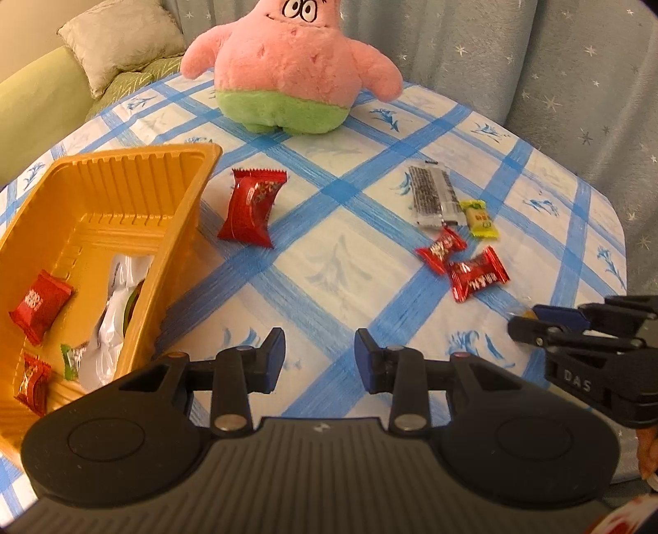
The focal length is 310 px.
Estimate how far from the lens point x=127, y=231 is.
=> 25.3 centimetres
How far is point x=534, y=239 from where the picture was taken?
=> 25.9 centimetres
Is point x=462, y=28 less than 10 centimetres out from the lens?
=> nope
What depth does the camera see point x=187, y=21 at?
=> 79.1 centimetres
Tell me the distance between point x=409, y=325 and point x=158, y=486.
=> 19.3 centimetres
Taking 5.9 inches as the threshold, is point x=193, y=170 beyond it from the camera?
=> yep
